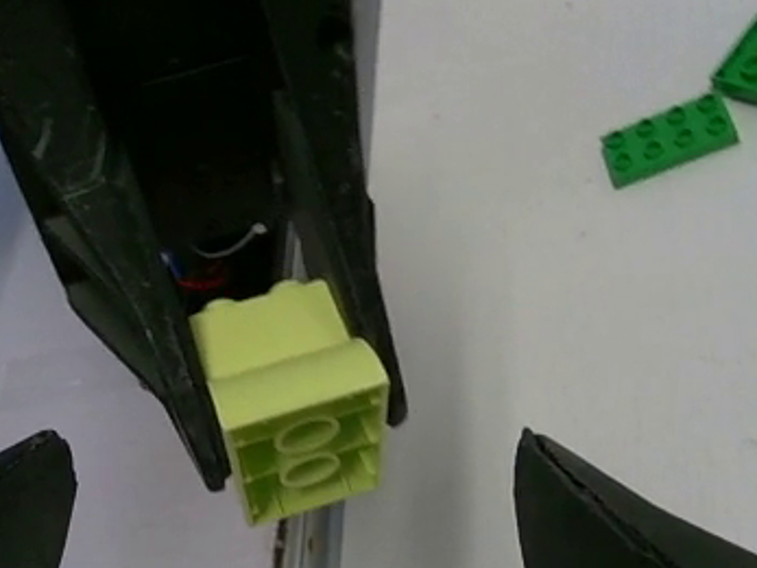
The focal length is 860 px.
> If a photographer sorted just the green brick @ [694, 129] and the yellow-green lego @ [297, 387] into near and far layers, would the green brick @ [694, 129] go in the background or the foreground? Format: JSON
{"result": "the background"}
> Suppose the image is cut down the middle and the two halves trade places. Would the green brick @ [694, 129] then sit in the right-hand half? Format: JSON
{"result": "no"}
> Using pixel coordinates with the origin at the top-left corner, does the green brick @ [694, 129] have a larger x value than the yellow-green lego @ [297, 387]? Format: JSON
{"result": "yes"}
